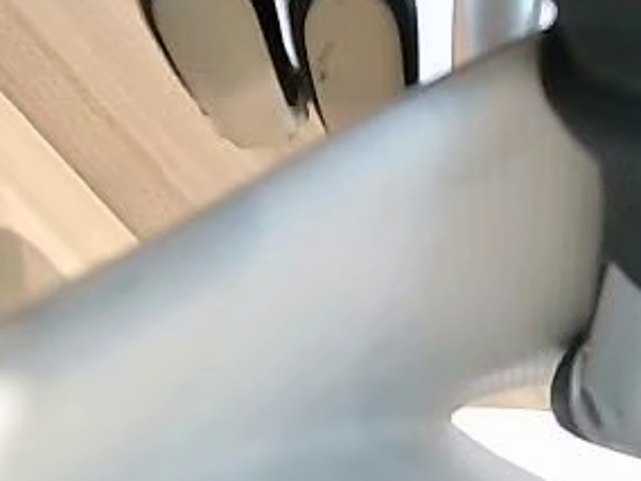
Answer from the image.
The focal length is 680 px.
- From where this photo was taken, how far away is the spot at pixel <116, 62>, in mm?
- about 126 mm
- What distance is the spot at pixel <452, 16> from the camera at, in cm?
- about 9.9 cm
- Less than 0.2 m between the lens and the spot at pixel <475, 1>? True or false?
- true
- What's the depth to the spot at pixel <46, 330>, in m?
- about 0.079 m
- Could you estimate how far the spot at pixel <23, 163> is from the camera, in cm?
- about 12.2 cm
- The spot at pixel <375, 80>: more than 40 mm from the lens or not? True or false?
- true
